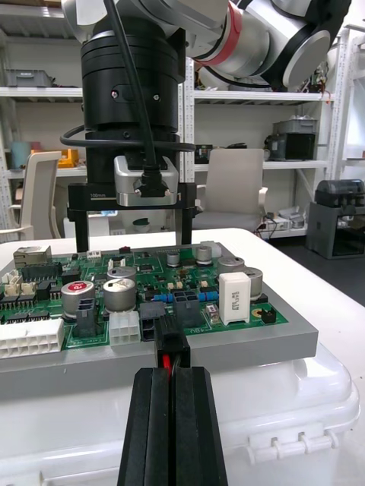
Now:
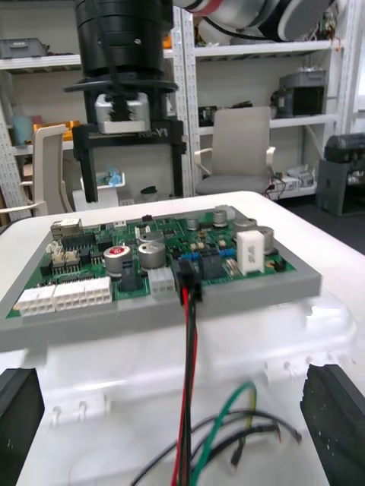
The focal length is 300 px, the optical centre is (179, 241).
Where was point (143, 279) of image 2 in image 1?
[105, 323]
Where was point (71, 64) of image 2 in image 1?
[74, 96]
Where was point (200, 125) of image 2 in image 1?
[195, 162]
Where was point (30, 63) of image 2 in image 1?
[35, 92]
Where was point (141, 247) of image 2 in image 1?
[107, 284]
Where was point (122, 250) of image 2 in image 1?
[84, 286]
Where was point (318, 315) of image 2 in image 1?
[312, 377]
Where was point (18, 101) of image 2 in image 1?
[19, 127]
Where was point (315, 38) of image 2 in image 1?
[307, 90]
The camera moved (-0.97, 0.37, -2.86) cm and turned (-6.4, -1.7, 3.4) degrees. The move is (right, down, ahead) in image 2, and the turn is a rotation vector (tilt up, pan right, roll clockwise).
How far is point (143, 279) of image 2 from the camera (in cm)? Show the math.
In image 1: (105, 323)
Lens distortion: small
Without the rotation = (105, 323) rotated by (6.4, 1.7, -3.4) degrees = (120, 291)
Shift in x = 120 - 143 = -23 px
Pixels from centre = 120 - 179 = -59 px
Depth = (focal length * move right - pixels from centre * move ahead) / shift = (300 * (-0.97) - (-59) * (-2.86)) / (-23) = (-291 - 168.74) / (-23) = -459.74 / (-23) = 20.0 cm
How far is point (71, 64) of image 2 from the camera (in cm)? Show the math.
In image 1: (74, 96)
Lens distortion: too large to triangulate
Depth by eye: about 213.4 cm
